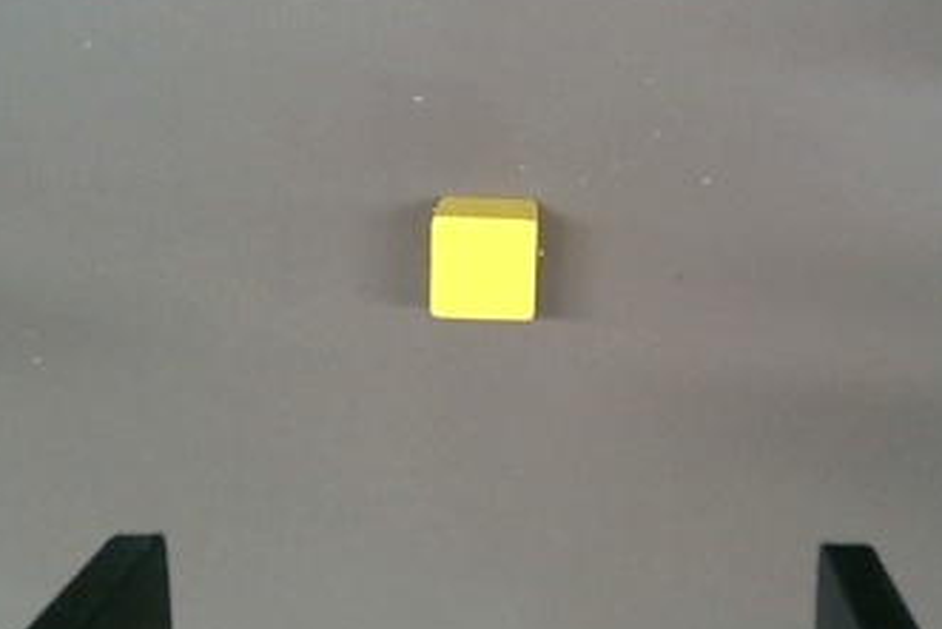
**Question:** Project the fingertip-to-small yellow block vector onto the approach axis: how long is it? Roughly is fine. Write numbers in words.
**Answer:** Thirty-five centimetres

**Question:** Which way is the small yellow block from the fingertips, left or right, and how far? Roughly is fine. Write numbers in words.
**Answer:** Three centimetres left

